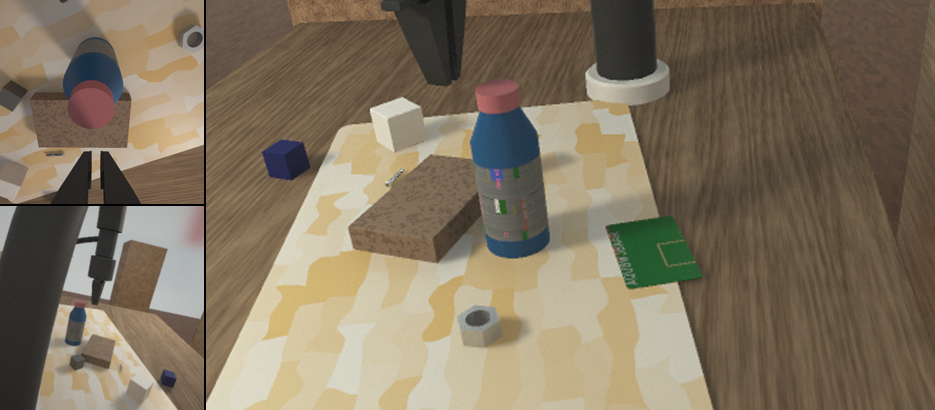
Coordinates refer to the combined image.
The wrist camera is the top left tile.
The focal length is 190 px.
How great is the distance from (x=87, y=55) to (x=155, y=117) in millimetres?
163

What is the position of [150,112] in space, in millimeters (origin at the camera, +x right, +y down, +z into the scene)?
(68, 15, 271)

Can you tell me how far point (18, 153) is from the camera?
30.4 cm

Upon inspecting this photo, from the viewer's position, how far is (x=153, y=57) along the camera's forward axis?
235mm

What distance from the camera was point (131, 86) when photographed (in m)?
0.252

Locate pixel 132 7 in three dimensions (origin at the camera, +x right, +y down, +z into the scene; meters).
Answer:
(0.033, -0.102, 0.210)

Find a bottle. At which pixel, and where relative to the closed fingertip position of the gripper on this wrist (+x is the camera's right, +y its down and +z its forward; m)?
(93, 83), offset (-0.001, -0.053, -0.016)

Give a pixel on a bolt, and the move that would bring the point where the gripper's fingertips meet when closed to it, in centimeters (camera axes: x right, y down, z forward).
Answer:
(56, 155), offset (-6.7, 4.2, 16.2)

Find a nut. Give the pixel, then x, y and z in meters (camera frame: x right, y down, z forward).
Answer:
(198, 41), at (0.110, -0.069, 0.220)

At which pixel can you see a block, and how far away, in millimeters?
[11, 95], 231 millimeters

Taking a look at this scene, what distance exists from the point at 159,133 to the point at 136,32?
15.0 centimetres

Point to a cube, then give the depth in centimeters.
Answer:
(9, 180), 28.5 centimeters

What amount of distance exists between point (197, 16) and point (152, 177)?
258mm

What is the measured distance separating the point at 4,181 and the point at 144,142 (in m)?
0.216

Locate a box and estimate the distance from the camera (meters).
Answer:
(72, 134), 0.261 meters

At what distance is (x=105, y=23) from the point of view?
217 mm

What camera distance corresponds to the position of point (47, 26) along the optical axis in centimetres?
21.7

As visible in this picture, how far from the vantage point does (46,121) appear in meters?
0.251

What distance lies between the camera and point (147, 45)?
229mm

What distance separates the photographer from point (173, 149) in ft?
0.994
